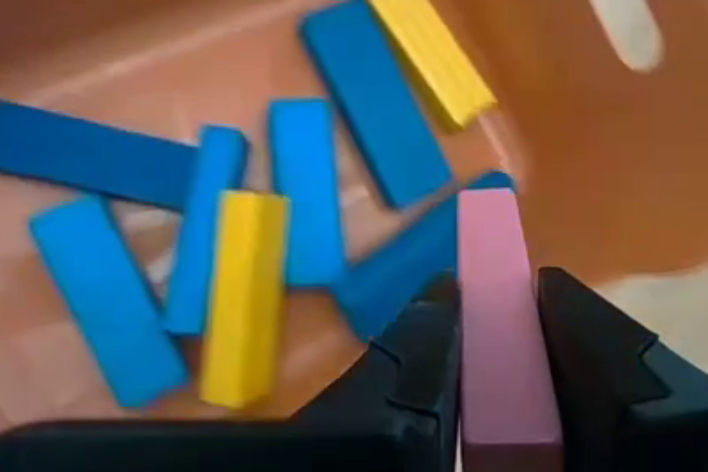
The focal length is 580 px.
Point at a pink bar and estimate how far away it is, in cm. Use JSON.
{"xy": [508, 412], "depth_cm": 7.9}
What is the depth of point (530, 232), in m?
0.261
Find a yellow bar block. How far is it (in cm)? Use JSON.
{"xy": [245, 301], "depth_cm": 19.9}
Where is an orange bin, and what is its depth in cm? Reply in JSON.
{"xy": [100, 0], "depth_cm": 19.9}
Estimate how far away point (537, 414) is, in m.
0.079
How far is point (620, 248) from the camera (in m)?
0.204
